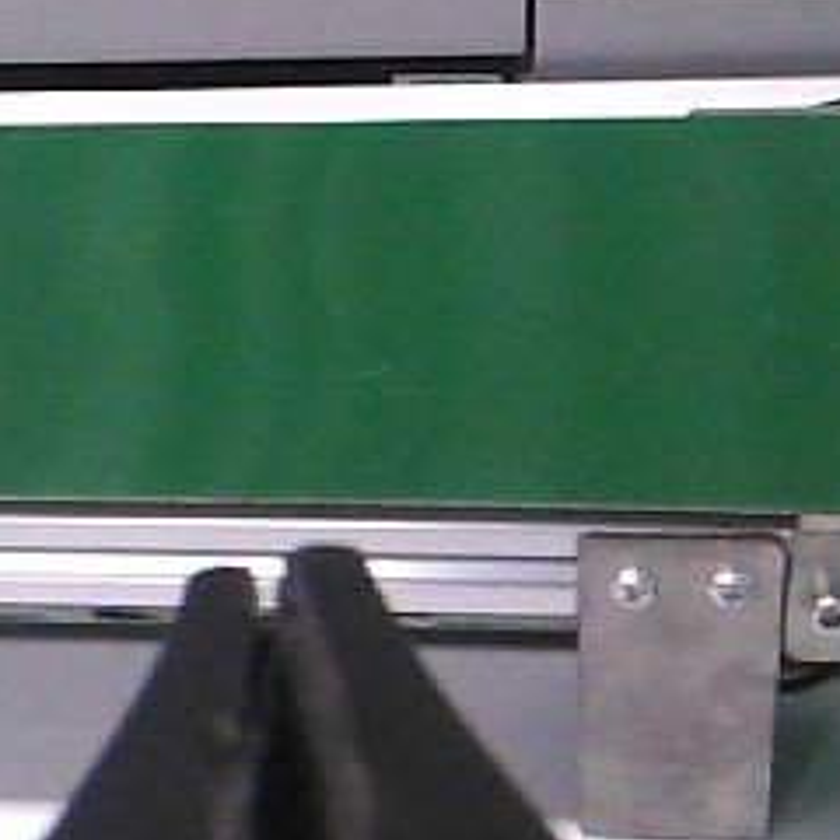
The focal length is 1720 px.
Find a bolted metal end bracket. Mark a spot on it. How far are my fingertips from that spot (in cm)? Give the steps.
Where the fingertips would meet: pixel (302, 691), depth ~ 11.7 cm
Bolted metal end bracket: pixel (677, 607), depth ~ 29.0 cm
Ahead = object depth - fingertip depth = 29.0 - 11.7 = 17.3 cm
Right of the fingertips ~ 6.7 cm
Down from the fingertips ~ 3.3 cm
Distance = sqrt(ahead**2 + right**2 + down**2) = sqrt(17.3**2 + 6.7**2 + 3.3**2) = 18.8 cm
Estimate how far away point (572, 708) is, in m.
0.320
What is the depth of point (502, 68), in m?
0.611
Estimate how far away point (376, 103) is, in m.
0.598
